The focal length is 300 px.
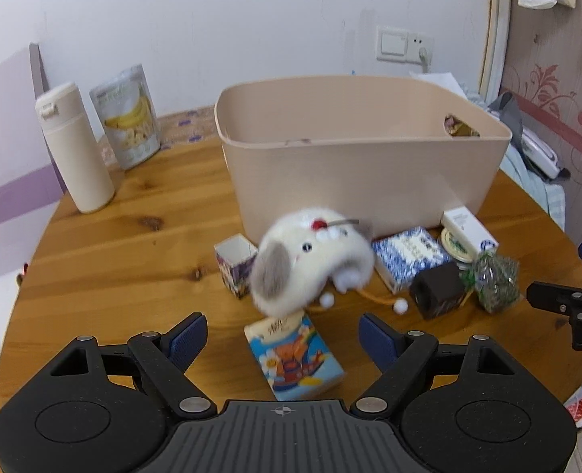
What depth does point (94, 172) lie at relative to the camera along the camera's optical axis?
329 mm

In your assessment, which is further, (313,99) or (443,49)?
(443,49)

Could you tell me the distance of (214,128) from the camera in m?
0.522

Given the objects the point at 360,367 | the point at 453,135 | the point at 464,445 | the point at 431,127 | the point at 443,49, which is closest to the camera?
the point at 464,445

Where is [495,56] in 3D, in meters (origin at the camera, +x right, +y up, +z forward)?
(0.617, 0.544, 0.618)

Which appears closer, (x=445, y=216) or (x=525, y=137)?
(x=445, y=216)

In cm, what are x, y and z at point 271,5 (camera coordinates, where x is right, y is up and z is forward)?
(-3.8, 49.5, 49.7)

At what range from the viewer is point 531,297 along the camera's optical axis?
0.162m

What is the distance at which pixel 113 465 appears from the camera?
1.38 inches

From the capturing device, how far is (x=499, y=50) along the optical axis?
1.945ft

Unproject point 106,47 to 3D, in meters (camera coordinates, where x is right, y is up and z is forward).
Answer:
(-0.392, 0.411, 0.456)

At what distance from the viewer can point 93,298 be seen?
248 mm

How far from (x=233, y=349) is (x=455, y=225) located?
9.02 inches

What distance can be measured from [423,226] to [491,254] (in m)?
0.078

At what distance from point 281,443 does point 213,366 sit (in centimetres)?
17.5

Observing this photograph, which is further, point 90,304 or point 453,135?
point 453,135

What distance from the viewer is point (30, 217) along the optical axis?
1.718 feet

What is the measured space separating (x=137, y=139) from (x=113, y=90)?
3.73 inches

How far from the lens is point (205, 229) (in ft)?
1.033

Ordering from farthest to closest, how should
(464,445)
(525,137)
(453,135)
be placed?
(525,137) → (453,135) → (464,445)

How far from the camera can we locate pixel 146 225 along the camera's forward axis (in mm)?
326

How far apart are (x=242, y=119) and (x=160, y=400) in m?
0.352

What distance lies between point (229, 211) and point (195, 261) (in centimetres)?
7.9
